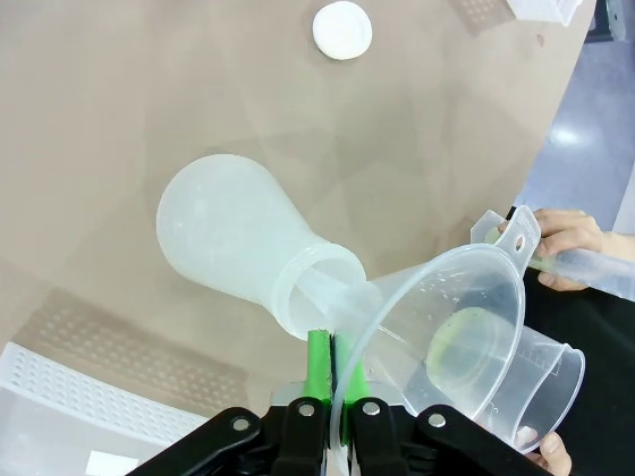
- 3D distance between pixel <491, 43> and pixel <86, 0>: 0.430 metres
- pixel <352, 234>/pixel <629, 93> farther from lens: Pixel <629, 93>
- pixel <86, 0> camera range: 0.230 metres
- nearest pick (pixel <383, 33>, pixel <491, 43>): Pixel <383, 33>
